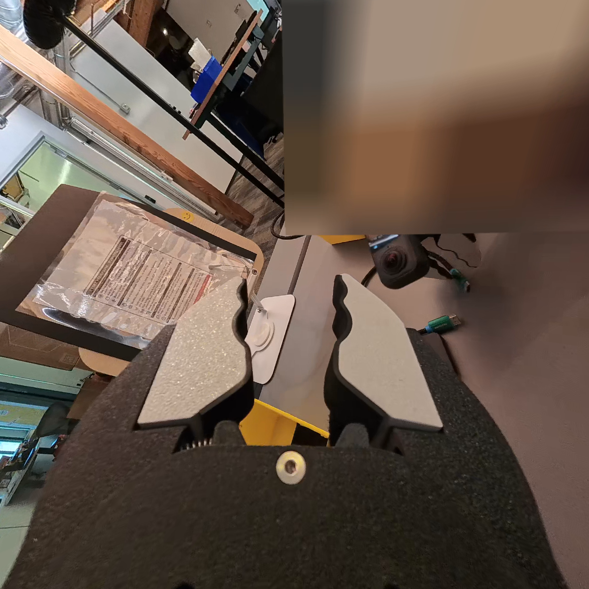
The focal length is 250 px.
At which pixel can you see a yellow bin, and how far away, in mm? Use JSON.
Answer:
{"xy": [277, 424], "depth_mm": 475}

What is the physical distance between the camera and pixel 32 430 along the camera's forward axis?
16.056 ft

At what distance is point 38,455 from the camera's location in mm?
4192

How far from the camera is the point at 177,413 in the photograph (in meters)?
0.062

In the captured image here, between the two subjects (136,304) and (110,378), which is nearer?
(136,304)

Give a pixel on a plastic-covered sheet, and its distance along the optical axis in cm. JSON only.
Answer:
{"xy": [127, 280], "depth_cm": 44.7}

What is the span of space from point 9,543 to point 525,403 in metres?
5.544

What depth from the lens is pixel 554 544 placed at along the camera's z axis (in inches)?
8.10

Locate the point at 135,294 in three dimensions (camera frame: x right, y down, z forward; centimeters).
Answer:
(-28.8, -0.1, 44.9)

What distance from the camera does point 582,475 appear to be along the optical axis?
0.211m

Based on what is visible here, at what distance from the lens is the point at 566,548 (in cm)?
20.1

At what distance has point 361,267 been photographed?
50.6cm

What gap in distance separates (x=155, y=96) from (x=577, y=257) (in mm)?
2203

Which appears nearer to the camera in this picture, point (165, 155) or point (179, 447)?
point (179, 447)

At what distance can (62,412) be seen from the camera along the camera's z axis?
378.6 centimetres

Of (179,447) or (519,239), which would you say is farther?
(519,239)

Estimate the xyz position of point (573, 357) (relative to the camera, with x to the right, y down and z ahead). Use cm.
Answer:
(27.6, 6.2, 24.5)

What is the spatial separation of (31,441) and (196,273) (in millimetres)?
5987

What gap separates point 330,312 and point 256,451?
46.7cm
